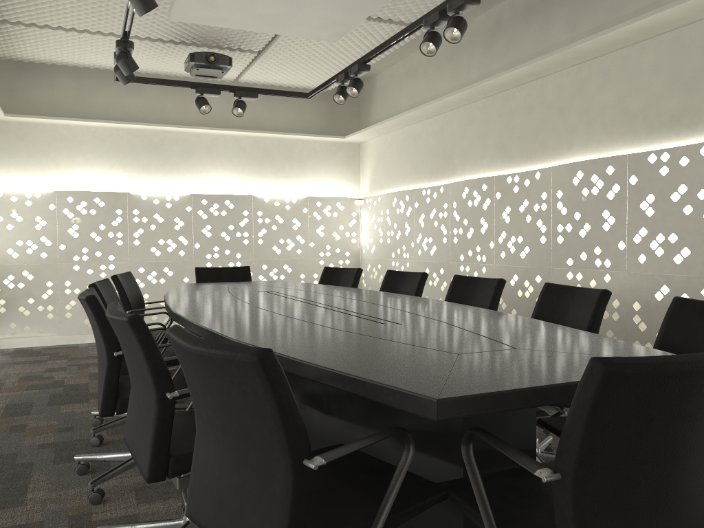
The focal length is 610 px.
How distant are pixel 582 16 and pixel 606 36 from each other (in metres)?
0.58

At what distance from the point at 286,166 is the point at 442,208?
6.69ft

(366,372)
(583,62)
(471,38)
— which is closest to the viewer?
(366,372)

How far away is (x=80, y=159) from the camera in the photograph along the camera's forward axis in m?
5.64

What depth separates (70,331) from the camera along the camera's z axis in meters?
5.51

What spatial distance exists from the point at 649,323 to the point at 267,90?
10.2 ft

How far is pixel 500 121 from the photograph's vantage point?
4.48 m

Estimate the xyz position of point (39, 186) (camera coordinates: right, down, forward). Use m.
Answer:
(-2.83, -0.70, 5.51)

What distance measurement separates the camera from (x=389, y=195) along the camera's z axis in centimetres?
596

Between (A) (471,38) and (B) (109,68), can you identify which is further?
(B) (109,68)

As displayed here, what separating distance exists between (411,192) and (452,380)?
4.45 m

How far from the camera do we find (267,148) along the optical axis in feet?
20.8

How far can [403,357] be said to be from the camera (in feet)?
4.86

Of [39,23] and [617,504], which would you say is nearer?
[617,504]

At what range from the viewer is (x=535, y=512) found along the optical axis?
124cm

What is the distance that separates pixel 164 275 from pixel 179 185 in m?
0.90

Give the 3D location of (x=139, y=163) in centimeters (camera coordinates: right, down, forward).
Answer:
(-204, -96, 585)

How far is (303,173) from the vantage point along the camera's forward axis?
6513 millimetres

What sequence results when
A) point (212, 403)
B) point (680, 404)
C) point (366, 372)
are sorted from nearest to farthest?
point (680, 404)
point (212, 403)
point (366, 372)

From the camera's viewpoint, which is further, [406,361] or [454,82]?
[454,82]

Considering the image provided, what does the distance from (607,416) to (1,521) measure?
6.67ft

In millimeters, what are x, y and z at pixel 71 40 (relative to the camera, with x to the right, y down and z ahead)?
(-2150, -1714, 4668)

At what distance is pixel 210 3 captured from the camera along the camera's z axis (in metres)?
3.10
